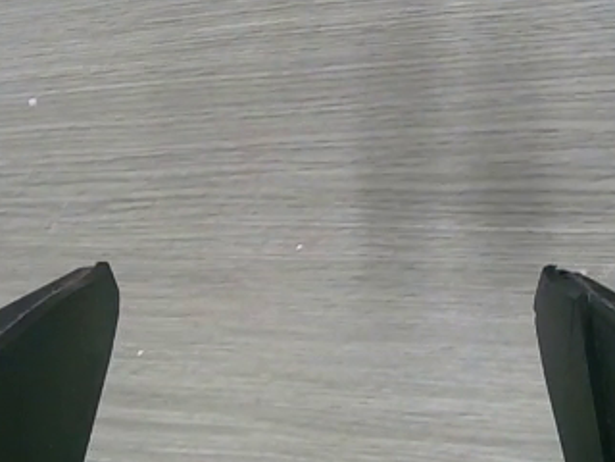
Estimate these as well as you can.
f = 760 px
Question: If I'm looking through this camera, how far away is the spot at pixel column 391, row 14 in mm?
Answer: 283 mm

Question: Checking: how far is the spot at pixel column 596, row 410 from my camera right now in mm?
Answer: 123 mm

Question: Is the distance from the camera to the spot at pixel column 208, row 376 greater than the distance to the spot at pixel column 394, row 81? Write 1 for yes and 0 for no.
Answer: 1

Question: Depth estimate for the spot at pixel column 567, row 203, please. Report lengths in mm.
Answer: 269 mm

